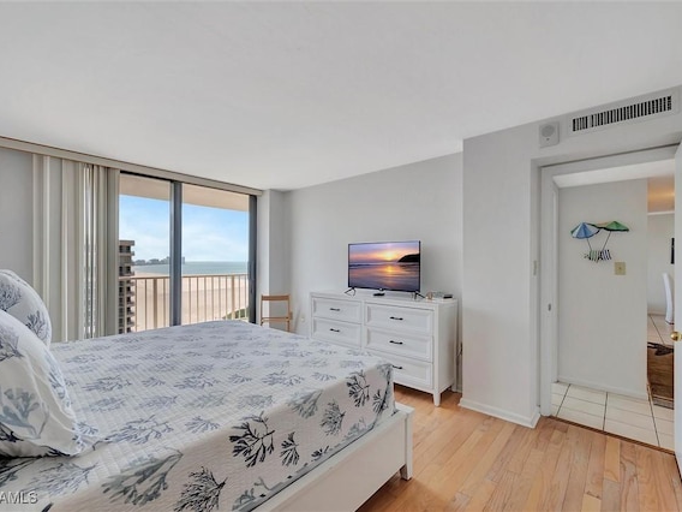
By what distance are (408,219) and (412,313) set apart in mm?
1115

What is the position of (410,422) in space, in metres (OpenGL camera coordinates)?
(0.39, -0.94, -1.81)

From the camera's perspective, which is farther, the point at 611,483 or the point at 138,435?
the point at 611,483

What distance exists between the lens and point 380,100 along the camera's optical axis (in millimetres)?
2066

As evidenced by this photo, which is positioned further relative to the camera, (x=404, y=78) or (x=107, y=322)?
(x=107, y=322)

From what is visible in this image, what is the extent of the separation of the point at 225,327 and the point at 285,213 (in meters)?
2.68

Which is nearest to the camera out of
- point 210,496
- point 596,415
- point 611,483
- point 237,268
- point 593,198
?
point 210,496

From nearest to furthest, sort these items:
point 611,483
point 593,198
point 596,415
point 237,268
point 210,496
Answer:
point 210,496 < point 611,483 < point 596,415 < point 593,198 < point 237,268

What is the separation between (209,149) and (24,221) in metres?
1.77

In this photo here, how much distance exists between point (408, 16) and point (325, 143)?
5.14ft

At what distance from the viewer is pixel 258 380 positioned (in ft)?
4.94

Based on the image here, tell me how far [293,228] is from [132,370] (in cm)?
337

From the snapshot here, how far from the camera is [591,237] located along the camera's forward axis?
2992 millimetres

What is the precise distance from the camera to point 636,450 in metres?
2.05

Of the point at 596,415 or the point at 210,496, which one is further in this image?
the point at 596,415

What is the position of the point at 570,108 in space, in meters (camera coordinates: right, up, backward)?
(1.54, 0.99, -2.15)

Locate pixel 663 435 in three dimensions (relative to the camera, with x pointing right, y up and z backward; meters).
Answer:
(2.21, -1.23, -2.20)

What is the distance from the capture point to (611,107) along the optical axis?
2067mm

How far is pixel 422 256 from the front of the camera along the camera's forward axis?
3.42m

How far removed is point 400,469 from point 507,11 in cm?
231

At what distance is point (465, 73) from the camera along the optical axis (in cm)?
177

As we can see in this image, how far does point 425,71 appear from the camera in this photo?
175 cm

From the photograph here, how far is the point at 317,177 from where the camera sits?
4.07m
